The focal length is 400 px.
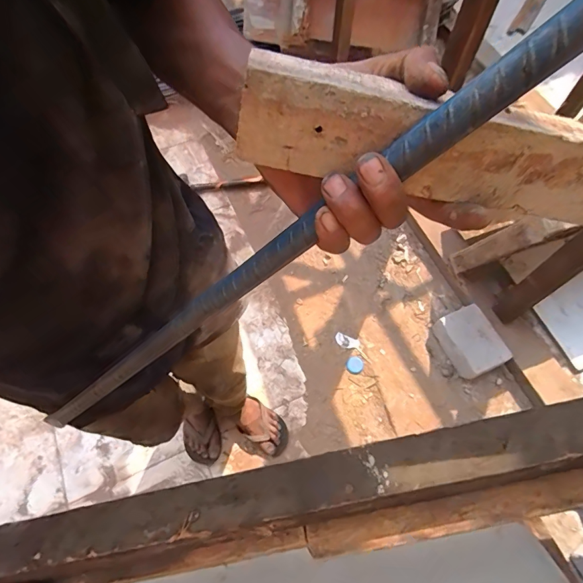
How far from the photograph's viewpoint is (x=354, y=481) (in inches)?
14.15

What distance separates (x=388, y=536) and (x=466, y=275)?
111.8cm

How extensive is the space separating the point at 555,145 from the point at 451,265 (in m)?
1.22

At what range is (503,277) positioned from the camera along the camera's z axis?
4.593ft

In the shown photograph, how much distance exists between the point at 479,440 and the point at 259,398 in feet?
3.13

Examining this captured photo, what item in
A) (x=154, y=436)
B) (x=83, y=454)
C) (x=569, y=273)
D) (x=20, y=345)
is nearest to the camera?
(x=20, y=345)

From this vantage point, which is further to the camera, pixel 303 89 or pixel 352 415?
pixel 352 415

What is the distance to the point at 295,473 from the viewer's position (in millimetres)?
373

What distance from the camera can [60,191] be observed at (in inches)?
10.36

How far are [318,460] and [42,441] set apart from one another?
3.895 feet

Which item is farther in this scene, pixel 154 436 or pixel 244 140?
pixel 154 436

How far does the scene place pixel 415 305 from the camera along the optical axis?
138.3 centimetres

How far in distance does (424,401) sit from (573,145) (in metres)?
1.11

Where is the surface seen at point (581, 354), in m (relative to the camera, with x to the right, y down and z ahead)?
(0.940, 0.203, 1.287)

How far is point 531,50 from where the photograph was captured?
6.80 inches

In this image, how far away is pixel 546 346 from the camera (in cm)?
128.6

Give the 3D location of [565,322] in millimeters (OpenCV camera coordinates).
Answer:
(905, 102, 1311)

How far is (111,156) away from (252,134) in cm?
11.2

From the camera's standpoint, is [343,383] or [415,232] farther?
[415,232]

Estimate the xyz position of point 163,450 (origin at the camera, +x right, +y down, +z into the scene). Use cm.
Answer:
(-38.6, 48.2, 120.1)

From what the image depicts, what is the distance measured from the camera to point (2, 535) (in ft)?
1.28

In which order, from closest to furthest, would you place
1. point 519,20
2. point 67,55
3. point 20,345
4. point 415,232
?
1. point 67,55
2. point 20,345
3. point 415,232
4. point 519,20

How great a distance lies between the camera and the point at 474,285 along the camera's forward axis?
1338 millimetres
